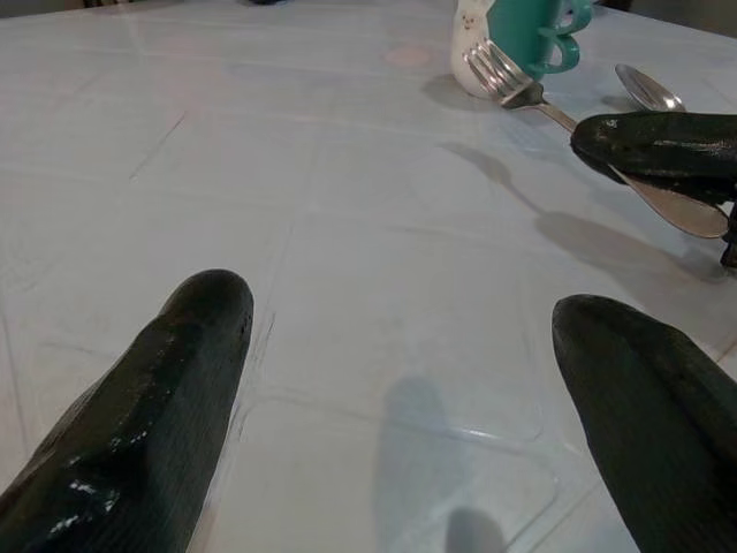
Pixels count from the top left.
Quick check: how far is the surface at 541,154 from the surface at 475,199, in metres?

0.075 meters.

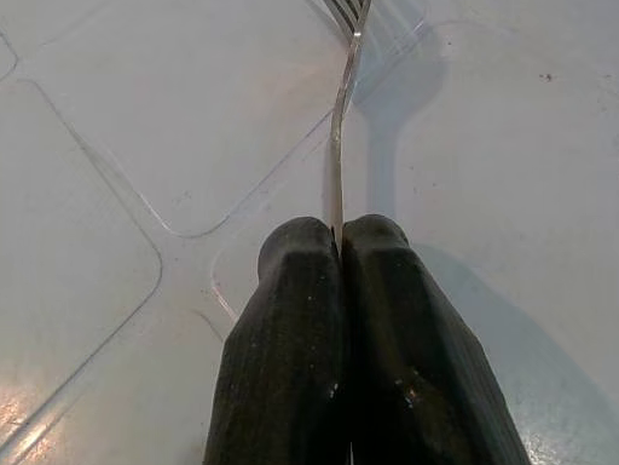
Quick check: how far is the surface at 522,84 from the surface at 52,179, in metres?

0.129 meters.

